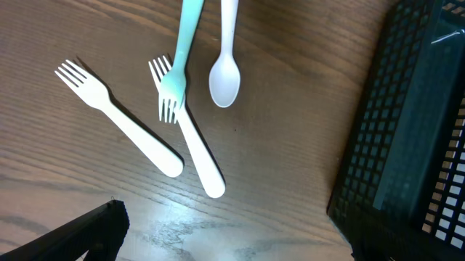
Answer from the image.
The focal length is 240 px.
Query: With respect to the gripper's fingertips, which is farther: the teal fork located at (170, 96) or the black basket located at (396, 207)?
Result: black basket
Query: Which way along the image's horizontal axis does the white spoon located at (225, 75) need to go to meet the black basket located at (396, 207)? Reply with left or right.
Result: right
Query: Up or down: where is the white spoon located at (225, 75) in the image relative to the black basket located at (396, 207)?
Result: up
Query: fingertips past the white spoon located at (225, 75) after moving the gripper 40 cm forward?
Result: yep
